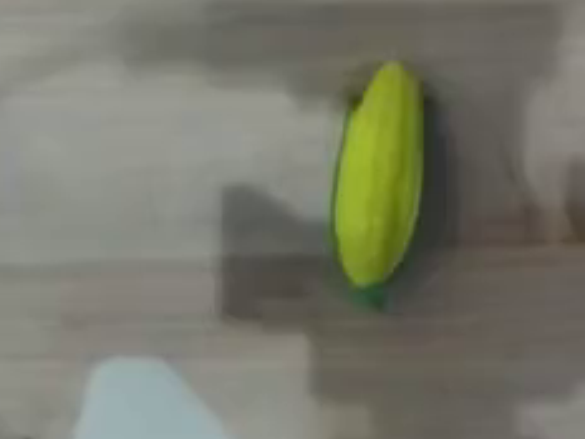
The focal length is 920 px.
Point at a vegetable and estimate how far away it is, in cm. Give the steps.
Position in the image: (382, 175)
Edges: (369, 291), (388, 64)
Span in pixels = √((388 − 369)² + (291 − 64)²) = 228 px
Actual span ≈ 8.8 cm
Distance from the camera = focal length × actual span / span in pixels = 920 × 8.8 / 228 = 35.5 cm
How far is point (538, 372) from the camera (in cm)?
39.2
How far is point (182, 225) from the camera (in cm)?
38.7
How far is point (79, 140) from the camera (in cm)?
38.5
